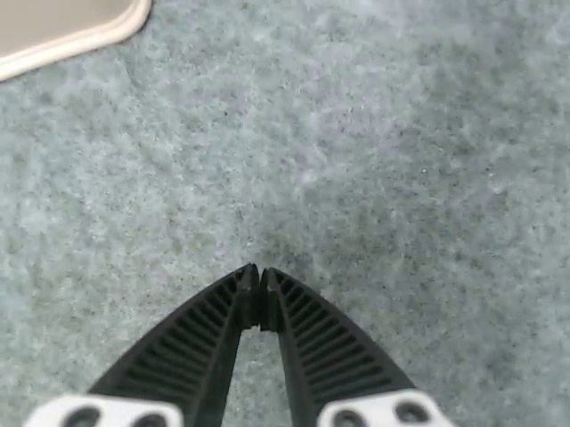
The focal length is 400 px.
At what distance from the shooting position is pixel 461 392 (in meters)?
0.13

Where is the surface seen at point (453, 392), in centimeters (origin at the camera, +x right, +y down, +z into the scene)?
(5.7, 5.9, 13.3)

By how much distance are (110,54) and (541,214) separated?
0.537ft

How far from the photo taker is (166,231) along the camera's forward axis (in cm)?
14.5

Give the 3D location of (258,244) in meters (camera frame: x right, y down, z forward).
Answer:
(-0.008, 0.012, 0.143)

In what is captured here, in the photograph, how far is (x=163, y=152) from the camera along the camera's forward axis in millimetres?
148

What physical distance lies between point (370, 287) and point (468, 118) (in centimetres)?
6.8

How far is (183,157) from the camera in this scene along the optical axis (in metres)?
0.15

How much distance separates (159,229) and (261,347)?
55mm

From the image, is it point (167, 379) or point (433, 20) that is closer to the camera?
point (167, 379)

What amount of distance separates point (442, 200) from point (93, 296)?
0.13m

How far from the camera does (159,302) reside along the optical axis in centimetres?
14.3

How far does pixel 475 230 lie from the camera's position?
0.452 ft

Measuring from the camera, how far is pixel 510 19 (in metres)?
0.14

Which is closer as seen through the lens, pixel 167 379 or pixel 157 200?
pixel 167 379

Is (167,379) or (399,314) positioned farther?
(399,314)

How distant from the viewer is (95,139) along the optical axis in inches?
5.93

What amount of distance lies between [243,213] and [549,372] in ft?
0.38

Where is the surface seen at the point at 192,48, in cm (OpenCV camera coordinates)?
(-3.3, -6.1, 15.1)

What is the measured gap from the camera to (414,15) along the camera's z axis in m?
0.15
